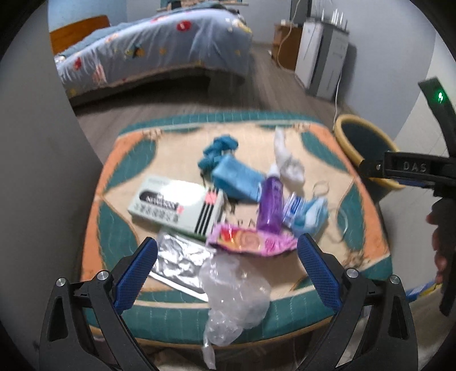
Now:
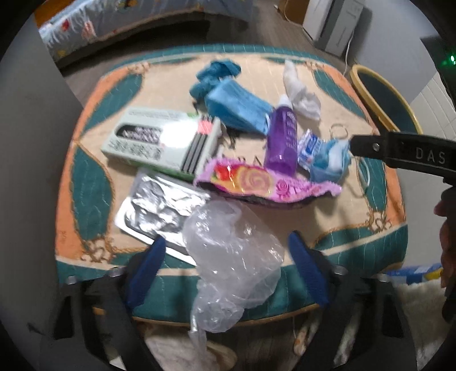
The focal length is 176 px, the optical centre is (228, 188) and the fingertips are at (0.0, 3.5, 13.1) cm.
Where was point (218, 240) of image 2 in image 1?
[224, 280]
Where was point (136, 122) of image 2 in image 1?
[156, 190]
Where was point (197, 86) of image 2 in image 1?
[203, 160]
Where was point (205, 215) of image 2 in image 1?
[214, 265]
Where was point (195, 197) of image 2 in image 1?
[206, 251]
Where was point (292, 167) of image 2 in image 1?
[277, 228]
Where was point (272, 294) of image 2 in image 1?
[264, 320]
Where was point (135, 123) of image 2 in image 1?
[156, 191]
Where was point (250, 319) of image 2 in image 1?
[250, 341]
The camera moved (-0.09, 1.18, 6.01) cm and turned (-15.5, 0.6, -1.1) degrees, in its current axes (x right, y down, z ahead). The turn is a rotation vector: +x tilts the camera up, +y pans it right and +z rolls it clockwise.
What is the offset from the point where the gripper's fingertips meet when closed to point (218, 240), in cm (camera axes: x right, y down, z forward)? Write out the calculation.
In image 1: (224, 280)
Lens distortion: too large to triangulate
Depth ≈ 10.8 cm
Right of the camera = (x - centre x) * depth / focal length = (218 - 228) * 10.8 / 176 = -0.6 cm
Down from the camera = (y - centre y) * depth / focal length = (240 - 188) * 10.8 / 176 = 3.2 cm
Offset = (right, down, depth) - fingertips = (-0.6, 3.2, 10.8) - (0.0, 3.5, 13.1) = (-0.6, -0.3, -2.3) cm
If I closed now, would that point be between the fingertips? yes
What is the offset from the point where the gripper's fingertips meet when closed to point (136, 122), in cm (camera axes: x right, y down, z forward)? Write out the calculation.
In image 1: (156, 190)
Lens distortion: too large to triangulate
Depth ≈ 17.1 cm
Right of the camera ≈ -10.5 cm
Down from the camera ≈ -7.6 cm
Offset = (right, down, depth) - fingertips = (-10.5, -7.6, 17.1) - (0.0, 3.5, 13.1) = (-10.5, -11.1, 4.0) cm
If I closed now, would that point be between the fingertips? no
